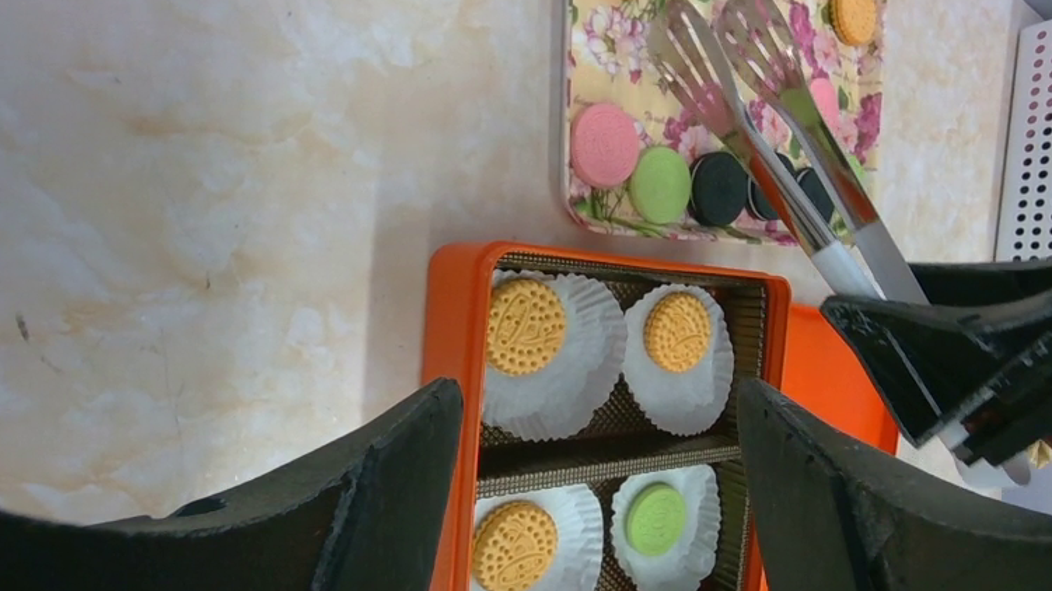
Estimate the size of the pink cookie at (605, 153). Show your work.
True size ≈ 4.5 cm
Edges: (605, 104), (605, 188)
Size in pixels = 188 - 104 = 84 px
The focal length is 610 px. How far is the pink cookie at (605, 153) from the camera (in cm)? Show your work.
Depth = focal length * true size / size in pixels = 610 * 4.5 / 84 = 32.7 cm
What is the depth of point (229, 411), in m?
0.244
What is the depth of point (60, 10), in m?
0.204
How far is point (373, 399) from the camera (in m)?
0.278
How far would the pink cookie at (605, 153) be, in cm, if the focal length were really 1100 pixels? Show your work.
Depth = focal length * true size / size in pixels = 1100 * 4.5 / 84 = 58.9 cm
